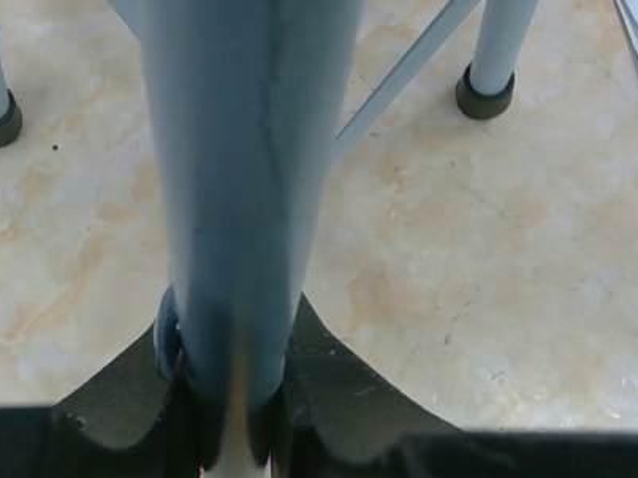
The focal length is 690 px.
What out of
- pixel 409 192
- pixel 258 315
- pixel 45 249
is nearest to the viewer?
pixel 258 315

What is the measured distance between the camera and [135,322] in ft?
0.755

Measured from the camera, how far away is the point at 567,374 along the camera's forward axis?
0.795 feet

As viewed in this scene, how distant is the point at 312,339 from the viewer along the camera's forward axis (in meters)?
0.106

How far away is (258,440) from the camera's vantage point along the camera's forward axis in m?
0.100

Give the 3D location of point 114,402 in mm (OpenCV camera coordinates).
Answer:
(-24, 19, 79)

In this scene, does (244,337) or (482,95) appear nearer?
(244,337)

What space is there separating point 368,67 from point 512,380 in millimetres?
126

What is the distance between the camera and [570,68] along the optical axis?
276 mm

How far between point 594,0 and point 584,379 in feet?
0.500

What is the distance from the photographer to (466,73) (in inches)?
10.14

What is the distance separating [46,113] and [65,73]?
0.018m

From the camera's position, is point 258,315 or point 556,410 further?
point 556,410

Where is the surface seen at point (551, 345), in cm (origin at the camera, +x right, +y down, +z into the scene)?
(7.8, 3.6, 24.5)

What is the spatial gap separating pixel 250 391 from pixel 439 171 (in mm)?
182

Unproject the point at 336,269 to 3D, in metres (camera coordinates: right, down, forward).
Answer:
(0.005, 0.011, 0.243)

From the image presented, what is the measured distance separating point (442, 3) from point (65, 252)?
0.177 meters

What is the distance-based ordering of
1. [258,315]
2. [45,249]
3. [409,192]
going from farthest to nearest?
[409,192]
[45,249]
[258,315]

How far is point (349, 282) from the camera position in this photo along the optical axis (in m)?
0.243

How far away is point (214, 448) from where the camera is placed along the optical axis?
10.0 cm

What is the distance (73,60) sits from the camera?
0.834 ft

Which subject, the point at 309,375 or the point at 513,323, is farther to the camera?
the point at 513,323

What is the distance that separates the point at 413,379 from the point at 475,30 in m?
0.139
